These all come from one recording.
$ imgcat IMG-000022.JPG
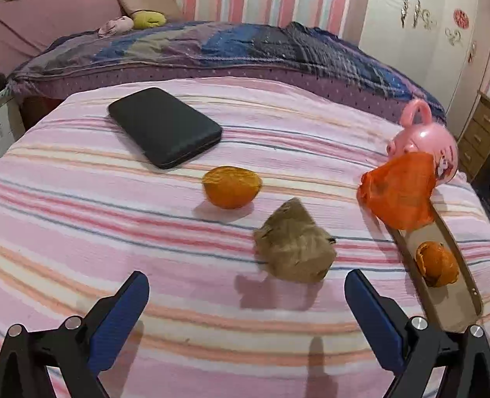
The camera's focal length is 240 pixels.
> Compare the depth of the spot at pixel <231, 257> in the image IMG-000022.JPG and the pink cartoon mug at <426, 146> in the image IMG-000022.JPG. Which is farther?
The pink cartoon mug at <426, 146> in the image IMG-000022.JPG
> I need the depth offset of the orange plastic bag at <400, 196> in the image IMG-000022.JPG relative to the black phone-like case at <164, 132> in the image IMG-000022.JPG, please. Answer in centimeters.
-6.5 cm
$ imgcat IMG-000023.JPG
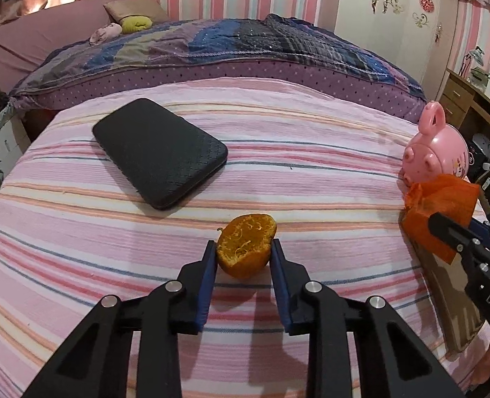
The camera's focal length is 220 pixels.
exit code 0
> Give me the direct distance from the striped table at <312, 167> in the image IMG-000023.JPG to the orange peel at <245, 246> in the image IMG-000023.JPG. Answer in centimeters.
10.9 cm
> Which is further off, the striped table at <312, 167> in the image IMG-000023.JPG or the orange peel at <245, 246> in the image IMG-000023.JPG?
The striped table
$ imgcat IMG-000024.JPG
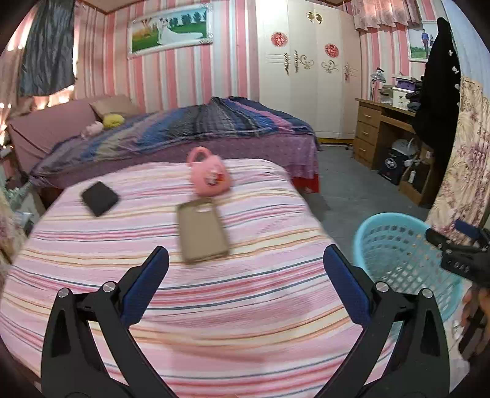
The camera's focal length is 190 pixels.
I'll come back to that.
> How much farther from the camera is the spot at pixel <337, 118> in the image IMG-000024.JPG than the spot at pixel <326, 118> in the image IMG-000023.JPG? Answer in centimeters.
203.8 cm
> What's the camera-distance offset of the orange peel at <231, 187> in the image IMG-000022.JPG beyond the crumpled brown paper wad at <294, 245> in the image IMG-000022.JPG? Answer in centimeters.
4.6 cm
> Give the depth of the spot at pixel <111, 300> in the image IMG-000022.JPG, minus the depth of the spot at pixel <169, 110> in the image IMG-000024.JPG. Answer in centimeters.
-192.3 cm
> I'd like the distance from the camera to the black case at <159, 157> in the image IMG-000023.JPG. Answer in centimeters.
16.6 cm
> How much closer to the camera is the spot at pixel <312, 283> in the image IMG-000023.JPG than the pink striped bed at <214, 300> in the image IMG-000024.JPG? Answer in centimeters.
11.8 cm
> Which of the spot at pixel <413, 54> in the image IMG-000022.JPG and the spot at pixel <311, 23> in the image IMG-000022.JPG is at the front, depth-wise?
The spot at pixel <413, 54> in the image IMG-000022.JPG
